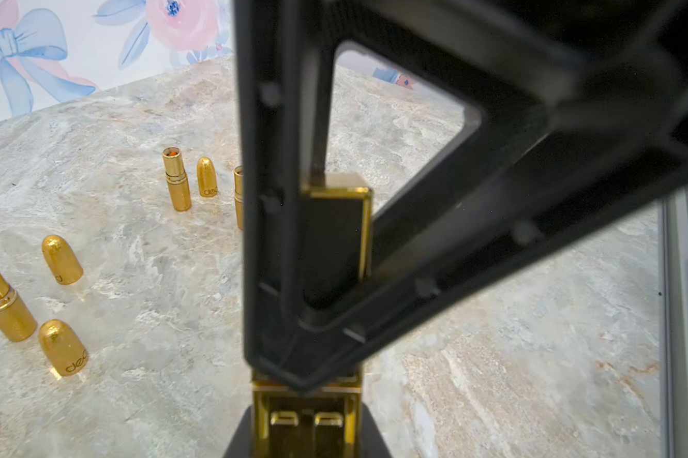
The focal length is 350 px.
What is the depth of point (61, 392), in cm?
22.3
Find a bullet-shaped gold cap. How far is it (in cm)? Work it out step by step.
Pixel: (60, 258)
Endpoints: (48, 235), (73, 283)
Apparent span = √((73 - 48)² + (283 - 235)²) = 54 px
Real span ≈ 4.1 cm
Distance = focal length × real span / apparent span = 350 × 4.1 / 54 = 26.6 cm
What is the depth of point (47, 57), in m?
0.490
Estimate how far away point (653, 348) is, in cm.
27.4
